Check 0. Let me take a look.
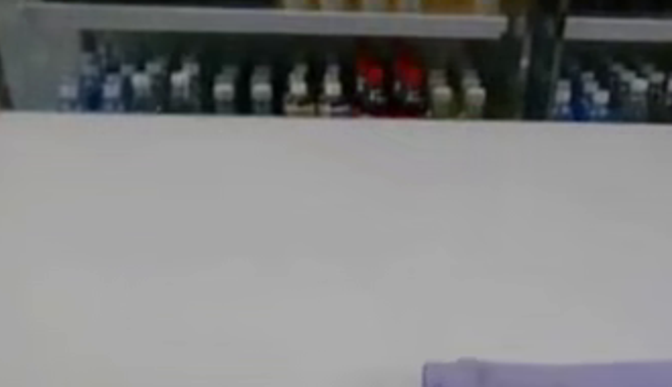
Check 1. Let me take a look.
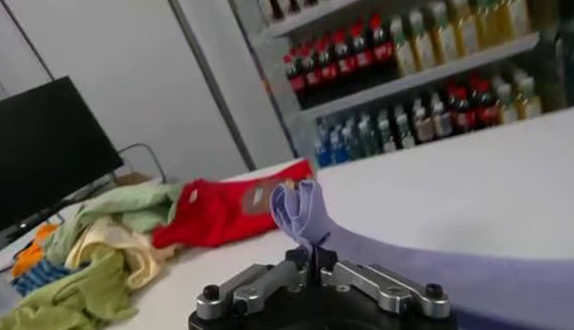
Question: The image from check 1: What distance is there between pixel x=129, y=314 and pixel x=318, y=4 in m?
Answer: 1.17

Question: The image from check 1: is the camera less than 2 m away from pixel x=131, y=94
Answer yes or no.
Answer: no

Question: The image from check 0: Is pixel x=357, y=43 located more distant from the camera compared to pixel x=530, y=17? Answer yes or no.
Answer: yes

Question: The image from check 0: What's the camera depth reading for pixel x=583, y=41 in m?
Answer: 1.57

